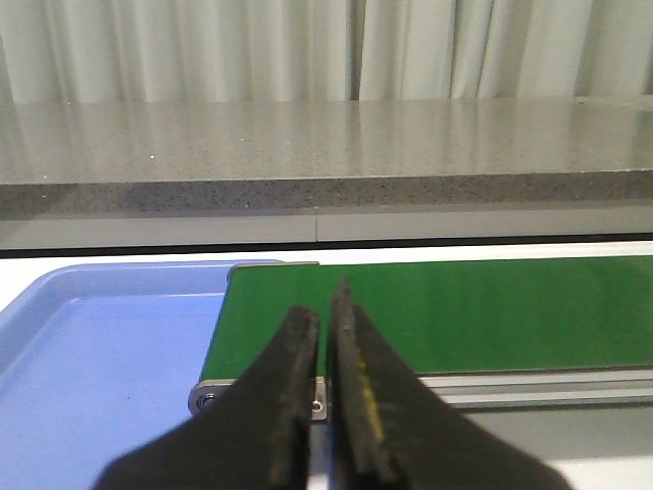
estimated depth of the spot at pixel 249,360:
32 centimeters
the spot at pixel 53,211 camera range:
61 centimeters
depth difference (the spot at pixel 239,86 farther than the spot at pixel 493,279):
78 centimeters
further back: the spot at pixel 280,67 or the spot at pixel 85,360:
The spot at pixel 280,67
the spot at pixel 42,388 camera range:
40 centimeters
d(the spot at pixel 280,67, the spot at pixel 85,360):
84 centimeters
